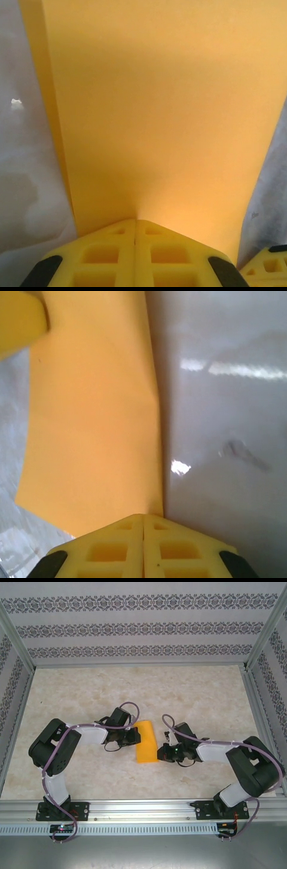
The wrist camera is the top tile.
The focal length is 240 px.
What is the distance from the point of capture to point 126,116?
81mm

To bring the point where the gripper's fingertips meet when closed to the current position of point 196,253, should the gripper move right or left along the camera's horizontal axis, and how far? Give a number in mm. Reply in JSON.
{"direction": "right", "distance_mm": 18}

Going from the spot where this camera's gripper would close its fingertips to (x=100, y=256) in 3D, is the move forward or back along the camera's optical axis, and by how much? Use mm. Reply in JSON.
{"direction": "back", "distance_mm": 22}

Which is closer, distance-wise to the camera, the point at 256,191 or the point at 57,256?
the point at 57,256

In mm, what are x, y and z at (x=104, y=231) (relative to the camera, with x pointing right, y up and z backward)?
(-13, -30, -79)

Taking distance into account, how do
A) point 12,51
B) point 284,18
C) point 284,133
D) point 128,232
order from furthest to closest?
point 284,133 → point 284,18 → point 128,232 → point 12,51

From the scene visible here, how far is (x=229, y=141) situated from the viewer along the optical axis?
124 mm

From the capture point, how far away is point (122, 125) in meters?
0.08

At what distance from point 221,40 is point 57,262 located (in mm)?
106

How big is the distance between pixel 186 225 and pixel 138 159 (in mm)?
49

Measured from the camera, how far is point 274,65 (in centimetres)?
14.4

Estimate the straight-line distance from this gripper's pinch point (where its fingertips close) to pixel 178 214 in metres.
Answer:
0.03

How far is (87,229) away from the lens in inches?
3.15

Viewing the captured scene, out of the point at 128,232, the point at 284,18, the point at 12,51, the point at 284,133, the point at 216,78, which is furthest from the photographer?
the point at 284,133

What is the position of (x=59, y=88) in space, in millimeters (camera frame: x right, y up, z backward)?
(-24, 15, -65)

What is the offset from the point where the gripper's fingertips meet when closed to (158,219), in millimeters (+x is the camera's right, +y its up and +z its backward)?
(10, 3, -7)

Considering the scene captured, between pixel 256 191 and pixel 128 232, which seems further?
pixel 256 191

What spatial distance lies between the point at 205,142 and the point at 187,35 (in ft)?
0.16

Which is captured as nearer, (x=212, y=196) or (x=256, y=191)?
(x=212, y=196)

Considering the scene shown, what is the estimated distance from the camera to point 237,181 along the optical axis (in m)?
0.14

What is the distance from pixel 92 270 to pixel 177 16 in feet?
0.29

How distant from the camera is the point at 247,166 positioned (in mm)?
144

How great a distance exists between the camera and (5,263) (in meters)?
0.07

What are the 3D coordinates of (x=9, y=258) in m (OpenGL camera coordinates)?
(-0.039, -0.033, -0.066)

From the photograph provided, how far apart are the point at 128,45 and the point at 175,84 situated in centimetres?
2.5

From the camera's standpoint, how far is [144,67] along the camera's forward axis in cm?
8.2

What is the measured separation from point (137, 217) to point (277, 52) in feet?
0.42
